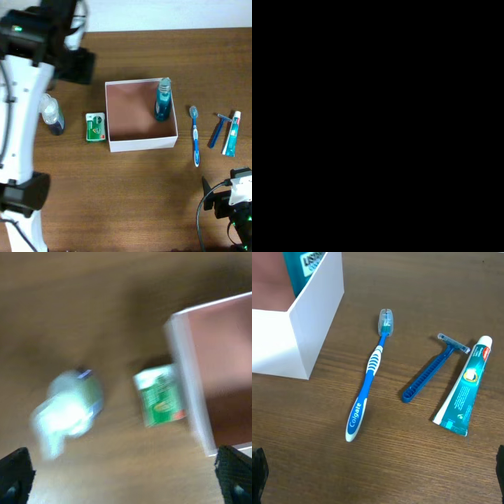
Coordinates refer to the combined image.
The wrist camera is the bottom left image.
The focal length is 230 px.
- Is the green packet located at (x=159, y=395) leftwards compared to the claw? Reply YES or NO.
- NO
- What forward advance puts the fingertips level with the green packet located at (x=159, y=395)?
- Around 0.238 m to go.
